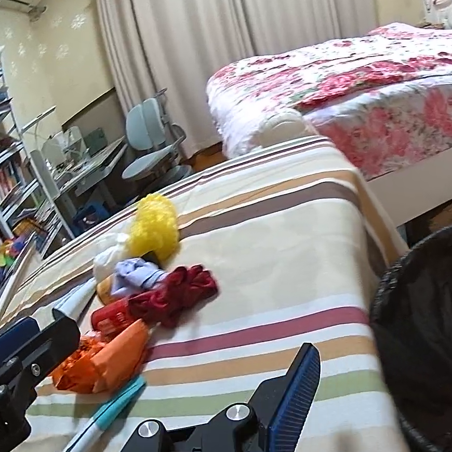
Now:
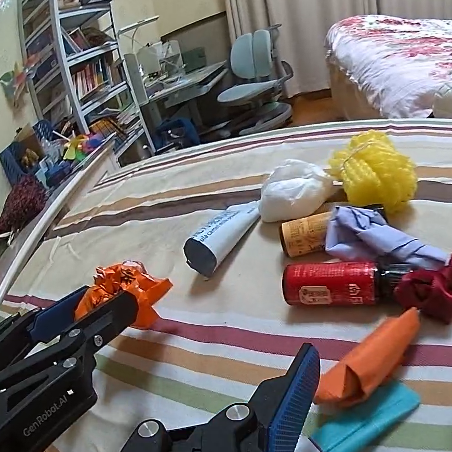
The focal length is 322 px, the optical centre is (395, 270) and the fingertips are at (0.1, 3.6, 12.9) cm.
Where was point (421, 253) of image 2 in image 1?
[160, 280]
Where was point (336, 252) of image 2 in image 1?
[118, 295]
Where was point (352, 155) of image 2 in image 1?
[135, 220]
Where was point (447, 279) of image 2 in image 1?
[162, 294]
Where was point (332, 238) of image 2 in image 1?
[115, 286]
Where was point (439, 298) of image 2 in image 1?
[154, 309]
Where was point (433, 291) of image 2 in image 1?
[149, 305]
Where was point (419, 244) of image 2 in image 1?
[159, 274]
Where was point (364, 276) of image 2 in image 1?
[123, 306]
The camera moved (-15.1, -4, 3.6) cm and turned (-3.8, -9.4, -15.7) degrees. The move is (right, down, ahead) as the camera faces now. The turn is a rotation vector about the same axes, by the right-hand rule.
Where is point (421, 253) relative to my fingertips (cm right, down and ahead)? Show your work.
Same point in image 1: (160, 280)
Lens distortion: too large to triangulate
Depth ~ 18.2 cm
Right of the camera = (x - centre x) * depth / focal length = (421 - 395) * 18.2 / 322 = 1.5 cm
Down from the camera = (y - centre y) * depth / focal length = (253 - 270) * 18.2 / 322 = -1.0 cm
Offset = (right, down, depth) - fingertips = (1.5, -1.0, 18.2) - (0.1, 3.6, 12.9) = (1.4, -4.6, 5.3) cm
Is that point where the fingertips would close? no
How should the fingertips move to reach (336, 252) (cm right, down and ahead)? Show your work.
Same point in image 1: (118, 295)
Lens distortion: too large to triangulate
Depth ~ 18.2 cm
Right of the camera = (x - centre x) * depth / focal length = (336 - 395) * 18.2 / 322 = -3.3 cm
Down from the camera = (y - centre y) * depth / focal length = (252 - 270) * 18.2 / 322 = -1.0 cm
Offset = (right, down, depth) - fingertips = (-3.3, -1.0, 18.2) - (0.1, 3.6, 12.9) = (-3.4, -4.6, 5.3) cm
Is that point where the fingertips would close? no
